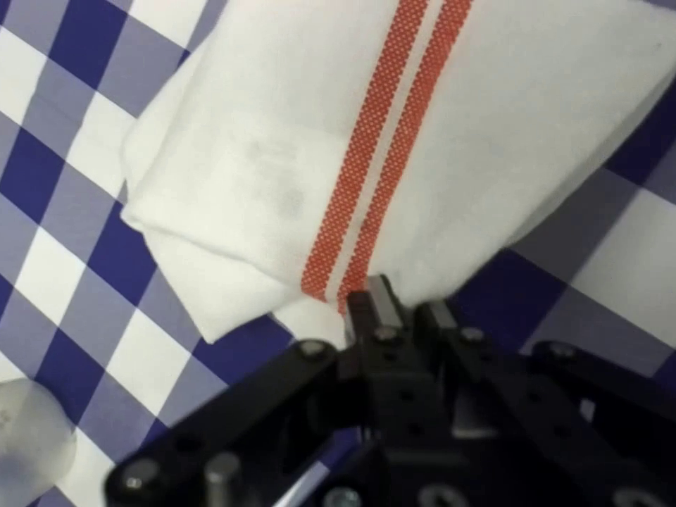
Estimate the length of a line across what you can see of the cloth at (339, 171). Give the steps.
Actual size: about 16.0 cm
Opposite edges: (124, 171), (591, 171)
Apparent size = 591 - 124 = 467 px
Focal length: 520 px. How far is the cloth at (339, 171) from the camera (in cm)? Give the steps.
Depth = focal length * actual size / apparent size = 520 * 16.0 / 467 = 17.8 cm
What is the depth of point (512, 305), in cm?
20.6
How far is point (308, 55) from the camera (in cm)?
16.3
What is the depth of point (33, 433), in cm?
28.8
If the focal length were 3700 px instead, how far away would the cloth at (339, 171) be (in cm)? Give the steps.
Depth = focal length * actual size / apparent size = 3700 * 16.0 / 467 = 126.8 cm
